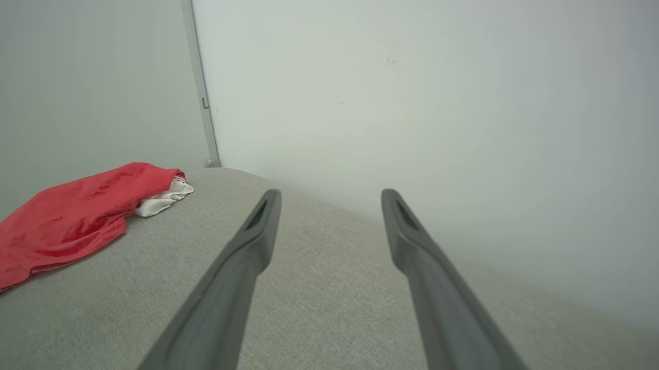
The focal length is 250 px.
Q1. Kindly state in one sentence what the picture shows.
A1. The picture shows two gripper fingers over a grey surface bordered by pale walls, with red and white fabric lying to the left.

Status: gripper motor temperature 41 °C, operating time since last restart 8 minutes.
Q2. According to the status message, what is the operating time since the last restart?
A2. The operating time since the last restart is 8 minutes.

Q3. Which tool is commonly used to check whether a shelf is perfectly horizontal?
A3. A spirit level.

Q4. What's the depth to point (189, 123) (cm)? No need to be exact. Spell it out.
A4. eighty-five centimetres

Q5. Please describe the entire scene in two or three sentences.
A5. A crumpled piece of red fabric, with some white fabric beside it, lies at the left on a grey, textured surface. Plain pale walls rise behind the surface and meet near a vertical metallic strip. Two grey gripper fingers extend into the view from the bottom.

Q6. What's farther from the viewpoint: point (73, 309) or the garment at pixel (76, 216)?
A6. the garment at pixel (76, 216)

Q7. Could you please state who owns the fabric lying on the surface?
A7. The photo cannot show that.

